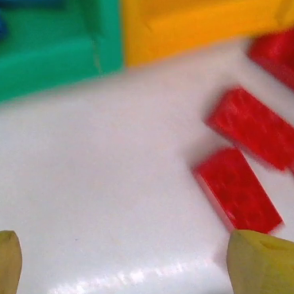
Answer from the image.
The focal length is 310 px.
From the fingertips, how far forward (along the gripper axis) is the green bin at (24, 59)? 9.3 centimeters
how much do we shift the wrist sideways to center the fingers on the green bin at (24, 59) left by 5.1 centimeters
